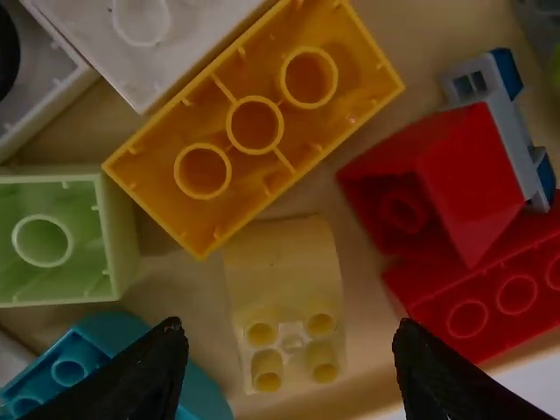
Q1. Estimate the camera's range to the spot at pixel (190, 340). Use meters. No need to be exact. Number only.
A1. 0.12

Q2. Estimate how far from the lens the pale yellow block located at (284, 298) is. Use meters. No need to be exact. Number only.
A2. 0.10

Q3. Is the orange block located at (255, 125) more than 0.05 metres from where the picture was taken? Reply YES or NO.
A3. YES

Q4. Along the viewing direction, how far away is the spot at pixel (404, 297)? Use meters. No need to be exact. Number only.
A4. 0.10

Q5. What depth would a depth sensor at the camera report for the spot at pixel (364, 22)? Use meters. No need to be exact. Number only.
A5. 0.10

Q6. Tell me the distance from the camera to the spot at pixel (396, 39). Use meters. No need to be exact. Number only.
A6. 0.10

Q7. For this image, determine the depth of the spot at pixel (131, 363). Use meters. No need to be exact. Number only.
A7. 0.07

